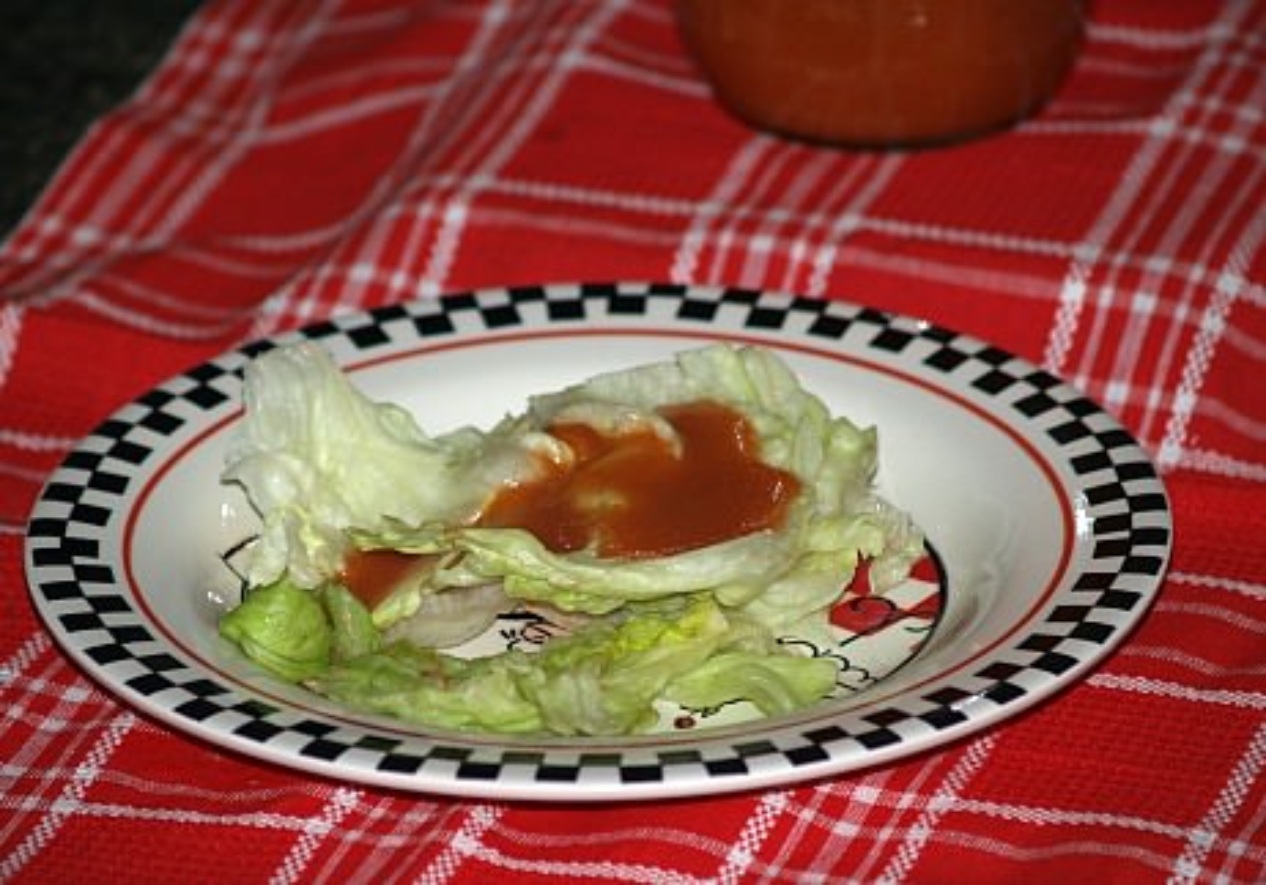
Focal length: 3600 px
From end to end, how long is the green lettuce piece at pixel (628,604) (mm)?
Maybe 126 mm.

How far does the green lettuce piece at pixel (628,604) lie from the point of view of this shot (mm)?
Maybe 689 mm.

